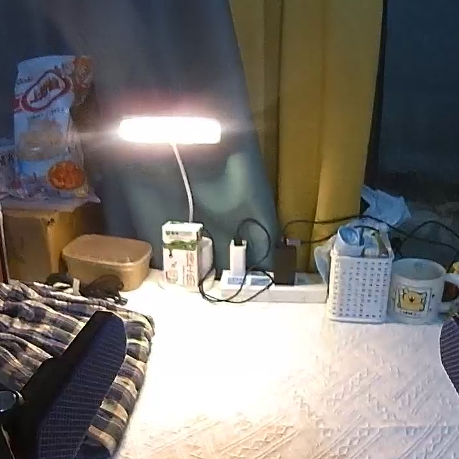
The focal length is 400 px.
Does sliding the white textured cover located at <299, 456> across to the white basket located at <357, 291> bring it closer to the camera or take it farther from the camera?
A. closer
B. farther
B
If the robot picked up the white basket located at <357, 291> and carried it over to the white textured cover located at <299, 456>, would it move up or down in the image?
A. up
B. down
B
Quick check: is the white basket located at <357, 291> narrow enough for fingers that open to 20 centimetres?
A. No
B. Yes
B
